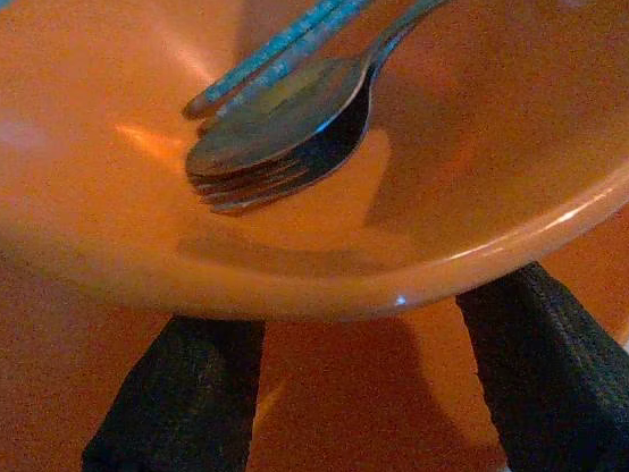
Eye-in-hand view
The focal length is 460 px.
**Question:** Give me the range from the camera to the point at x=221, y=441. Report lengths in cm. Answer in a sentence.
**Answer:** The point at x=221, y=441 lies at roughly 6.9 cm from the camera.

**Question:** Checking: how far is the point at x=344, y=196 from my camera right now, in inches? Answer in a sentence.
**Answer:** The estimated depth of the point at x=344, y=196 from the camera is 5.0 in.

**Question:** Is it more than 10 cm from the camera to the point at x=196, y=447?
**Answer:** no

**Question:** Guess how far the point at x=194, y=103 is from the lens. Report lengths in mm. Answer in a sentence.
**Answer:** Looking through the camera, the point at x=194, y=103 is about 162 mm away.

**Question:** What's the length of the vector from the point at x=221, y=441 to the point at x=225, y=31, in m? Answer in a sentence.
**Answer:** A string stretched from the point at x=221, y=441 to the point at x=225, y=31 would measure 0.147 m.

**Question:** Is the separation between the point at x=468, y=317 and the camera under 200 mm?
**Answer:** yes

